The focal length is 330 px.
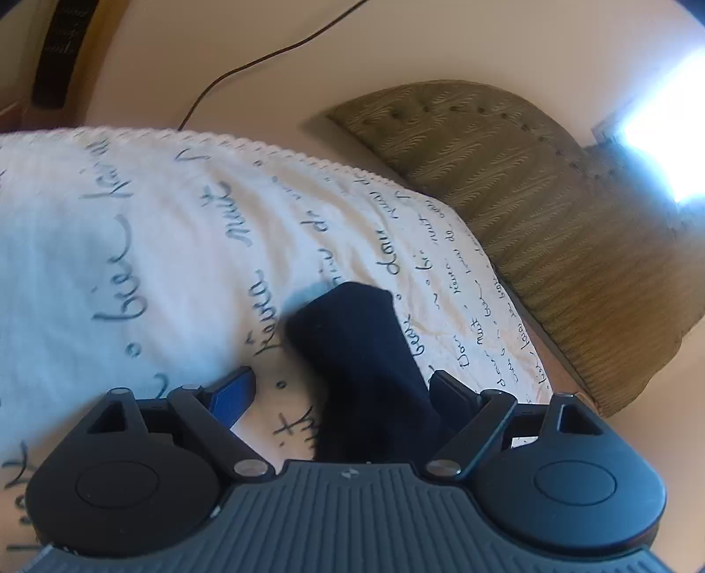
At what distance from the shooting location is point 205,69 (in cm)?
40.8

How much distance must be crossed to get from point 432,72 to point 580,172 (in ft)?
1.153

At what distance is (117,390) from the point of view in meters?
0.086

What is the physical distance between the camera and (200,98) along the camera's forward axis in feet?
1.482

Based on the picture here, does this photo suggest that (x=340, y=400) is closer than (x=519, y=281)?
Yes

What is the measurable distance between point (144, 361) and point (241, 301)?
56 mm

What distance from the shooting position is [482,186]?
55.9cm

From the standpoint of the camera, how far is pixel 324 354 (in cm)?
16.1

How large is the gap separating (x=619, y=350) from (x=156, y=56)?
1.570m

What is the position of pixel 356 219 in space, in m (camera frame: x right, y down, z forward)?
(0.007, -0.059, 0.248)

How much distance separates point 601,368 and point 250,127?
141.3 centimetres

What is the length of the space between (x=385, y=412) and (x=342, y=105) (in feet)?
1.642

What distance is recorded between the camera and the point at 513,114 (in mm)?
450

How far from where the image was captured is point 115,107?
16.67 inches

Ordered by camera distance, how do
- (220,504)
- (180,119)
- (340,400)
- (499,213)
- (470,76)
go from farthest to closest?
(499,213)
(180,119)
(470,76)
(340,400)
(220,504)

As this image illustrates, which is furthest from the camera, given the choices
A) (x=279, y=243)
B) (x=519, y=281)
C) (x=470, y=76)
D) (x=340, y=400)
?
(x=519, y=281)

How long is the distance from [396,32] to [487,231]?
16.83 inches

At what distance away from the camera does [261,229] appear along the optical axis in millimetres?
178

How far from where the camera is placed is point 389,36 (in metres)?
0.384

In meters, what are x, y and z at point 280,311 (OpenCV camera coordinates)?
(-0.034, 0.008, 0.165)

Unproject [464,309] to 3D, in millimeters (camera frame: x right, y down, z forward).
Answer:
(120, 13, 323)

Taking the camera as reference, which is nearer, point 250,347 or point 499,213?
point 250,347

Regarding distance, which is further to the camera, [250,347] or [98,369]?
[250,347]
